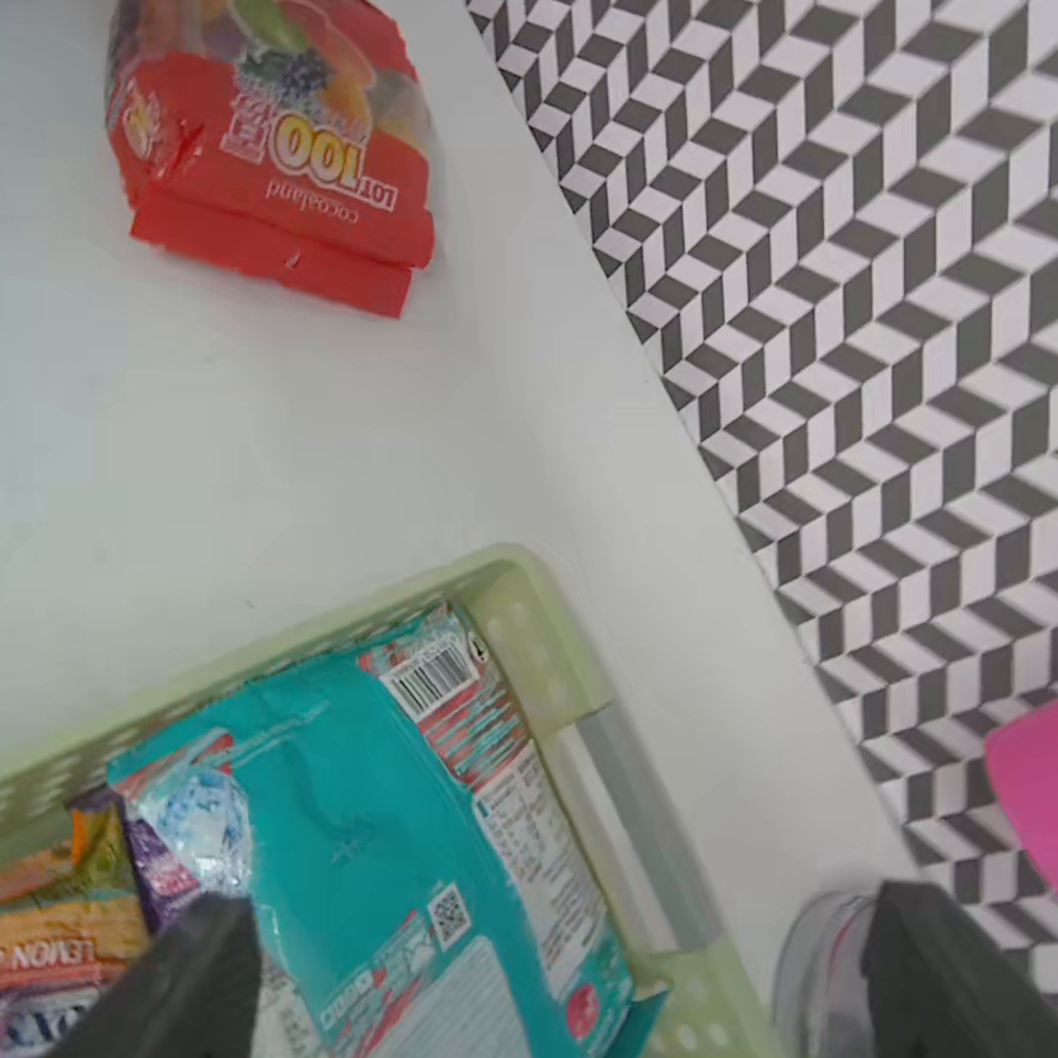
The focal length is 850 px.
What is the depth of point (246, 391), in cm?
38.6
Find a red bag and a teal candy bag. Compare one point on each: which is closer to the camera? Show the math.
Red bag: pixel (262, 87), depth ~ 36.9 cm
Teal candy bag: pixel (355, 791), depth ~ 25.6 cm
Comparison: 25.6 < 36.9
Closer: teal candy bag
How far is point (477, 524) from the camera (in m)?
0.434
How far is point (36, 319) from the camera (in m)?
0.342
